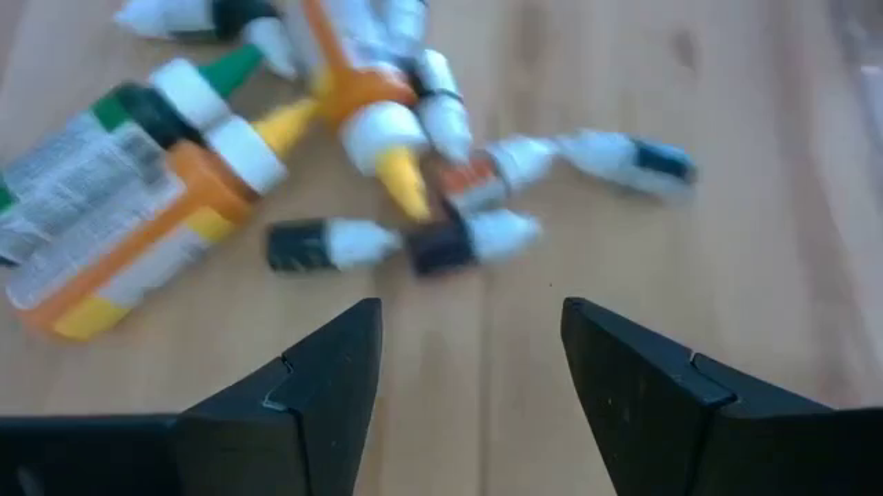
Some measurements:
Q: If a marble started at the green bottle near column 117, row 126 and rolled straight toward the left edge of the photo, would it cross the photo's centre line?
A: no
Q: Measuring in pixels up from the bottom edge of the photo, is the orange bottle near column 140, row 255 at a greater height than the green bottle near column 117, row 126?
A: no
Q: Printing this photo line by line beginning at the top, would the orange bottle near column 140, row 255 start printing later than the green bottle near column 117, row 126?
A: yes
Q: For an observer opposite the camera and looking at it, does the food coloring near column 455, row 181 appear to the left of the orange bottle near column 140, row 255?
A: yes
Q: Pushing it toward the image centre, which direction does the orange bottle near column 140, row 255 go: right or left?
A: right
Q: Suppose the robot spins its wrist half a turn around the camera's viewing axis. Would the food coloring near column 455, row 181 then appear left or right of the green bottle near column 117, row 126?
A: left
